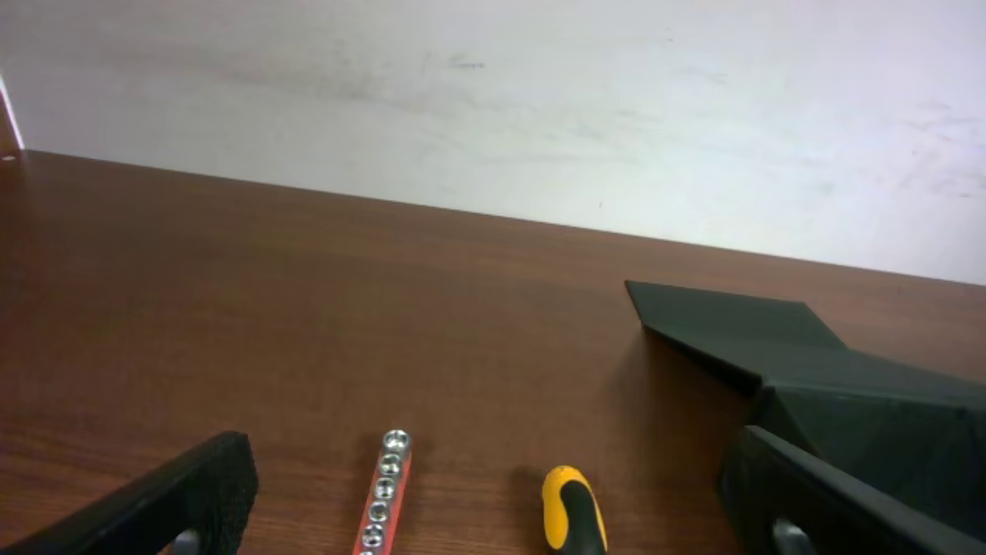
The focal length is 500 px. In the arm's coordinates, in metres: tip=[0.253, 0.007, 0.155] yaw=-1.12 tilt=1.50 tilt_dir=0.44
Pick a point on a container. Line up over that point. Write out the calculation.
Container: at (871, 409)
Where the gripper would land: below the picture
Gap right in the picture: about 0.233 m
Gap up in the picture: about 0.144 m
Picture right, in the arm's axes = (cos(yaw), sin(yaw)) = (cos(-1.12), sin(-1.12)) = (0.436, -0.900)
Picture up, in the arm's axes = (-sin(yaw), cos(yaw)) = (0.900, 0.436)
Move = gap right * picture right + gap up * picture up = 0.233 * (0.436, -0.900) + 0.144 * (0.900, 0.436) = (0.231, -0.147) m
Goal = tip + move = (0.253, 0.007) + (0.231, -0.147) = (0.484, -0.140) m
Distance to move = sqrt(0.231^2 + (-0.147)^2) = 0.274 m
Lined up before the move (within 0.02 m)? 0.274 >= 0.02, so no
